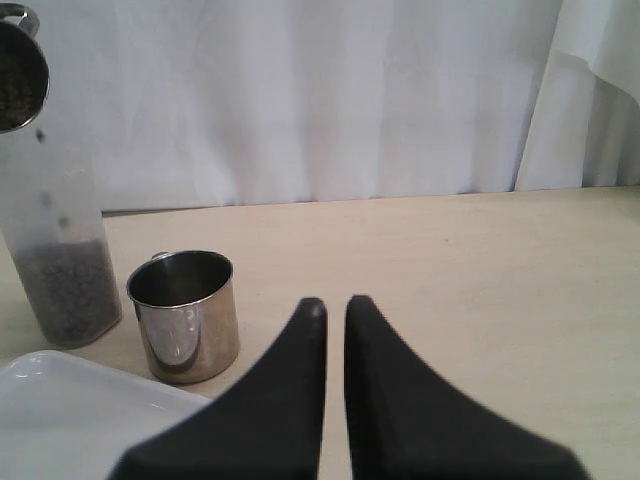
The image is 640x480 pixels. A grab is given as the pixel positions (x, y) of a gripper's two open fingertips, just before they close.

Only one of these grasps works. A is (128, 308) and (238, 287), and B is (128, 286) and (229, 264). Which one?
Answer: A

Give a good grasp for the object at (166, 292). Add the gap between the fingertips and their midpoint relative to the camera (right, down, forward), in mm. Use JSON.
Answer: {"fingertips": [[127, 316], [240, 293]], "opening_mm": 90, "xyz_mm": [-110, 69, 409]}

